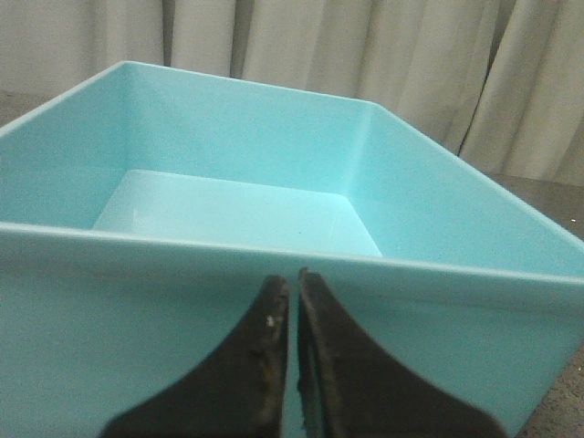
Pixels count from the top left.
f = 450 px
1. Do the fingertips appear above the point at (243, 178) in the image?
No.
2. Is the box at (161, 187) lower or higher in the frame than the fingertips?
In the frame, the box at (161, 187) appears higher than the fingertips.
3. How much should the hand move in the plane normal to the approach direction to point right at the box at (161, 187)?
It's 111 millimeters to the left and 56 millimeters down in the gripper's frame.
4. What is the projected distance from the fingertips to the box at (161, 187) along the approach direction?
279 millimeters along the approach axis.
